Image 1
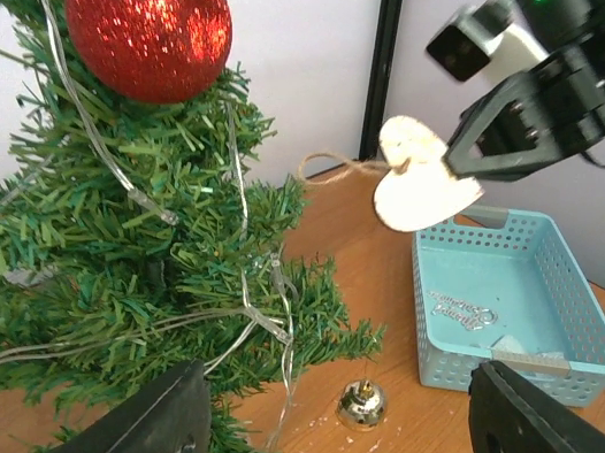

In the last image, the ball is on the left.
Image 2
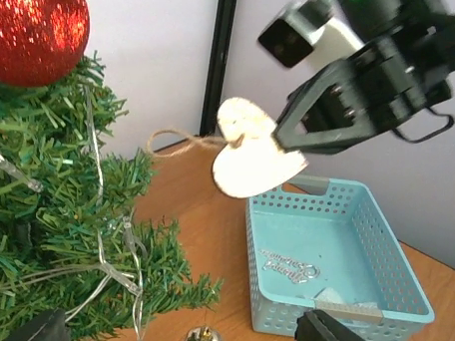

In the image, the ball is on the left.
